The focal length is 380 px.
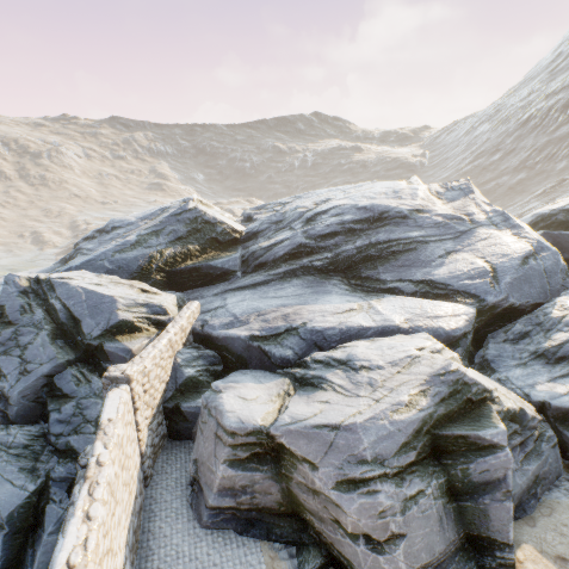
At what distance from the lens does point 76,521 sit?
559cm

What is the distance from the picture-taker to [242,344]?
12537mm

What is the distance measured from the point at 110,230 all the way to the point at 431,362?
1805 cm

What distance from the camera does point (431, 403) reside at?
797 centimetres

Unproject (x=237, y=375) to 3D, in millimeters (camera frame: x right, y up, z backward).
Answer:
(-1461, -2847, -12108)

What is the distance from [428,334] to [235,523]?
724cm

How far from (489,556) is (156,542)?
6.92 m

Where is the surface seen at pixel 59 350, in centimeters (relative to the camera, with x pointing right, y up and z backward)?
(-696, -202, -1186)

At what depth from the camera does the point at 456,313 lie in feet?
40.0

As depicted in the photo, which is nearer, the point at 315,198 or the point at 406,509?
the point at 406,509

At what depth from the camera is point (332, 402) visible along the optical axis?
343 inches

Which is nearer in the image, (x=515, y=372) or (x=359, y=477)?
(x=359, y=477)

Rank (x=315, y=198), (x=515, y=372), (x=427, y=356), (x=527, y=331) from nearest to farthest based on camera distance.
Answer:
(x=427, y=356), (x=515, y=372), (x=527, y=331), (x=315, y=198)

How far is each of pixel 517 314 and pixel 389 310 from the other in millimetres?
4968

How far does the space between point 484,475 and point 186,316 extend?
1005 cm

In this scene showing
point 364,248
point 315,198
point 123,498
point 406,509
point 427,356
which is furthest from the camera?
point 315,198

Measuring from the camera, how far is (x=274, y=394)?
33.7ft

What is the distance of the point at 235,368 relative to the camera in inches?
519

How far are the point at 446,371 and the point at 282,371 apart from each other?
487 cm

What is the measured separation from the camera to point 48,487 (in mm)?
10080

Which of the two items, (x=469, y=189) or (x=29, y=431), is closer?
(x=29, y=431)

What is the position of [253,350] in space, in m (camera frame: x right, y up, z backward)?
(-1.00, -2.11, -12.42)

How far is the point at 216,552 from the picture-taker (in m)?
8.26
